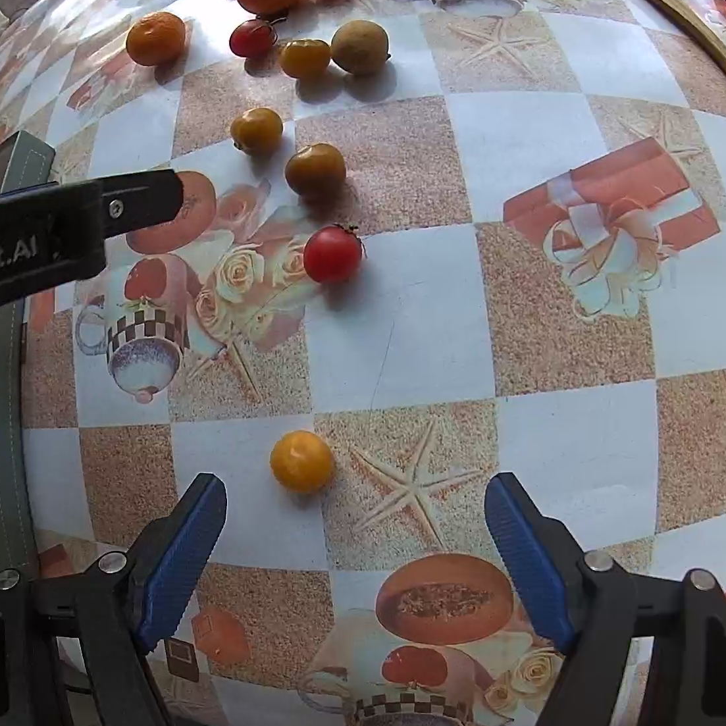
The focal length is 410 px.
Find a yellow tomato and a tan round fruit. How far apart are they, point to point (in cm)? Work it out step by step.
Yellow tomato: pixel (299, 460), depth ≈ 12.9 cm
Tan round fruit: pixel (358, 44), depth ≈ 12.4 cm
Gap across the image ≈ 16.3 cm
Depth gap = 12.9 - 12.4 = 0.5 cm
Total distance = √(gap across the image² + depth gap²) = √(16.3² + 0.5²) = 16.3 cm
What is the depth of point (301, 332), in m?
0.15
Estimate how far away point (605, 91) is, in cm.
12.2
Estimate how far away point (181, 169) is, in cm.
16.2
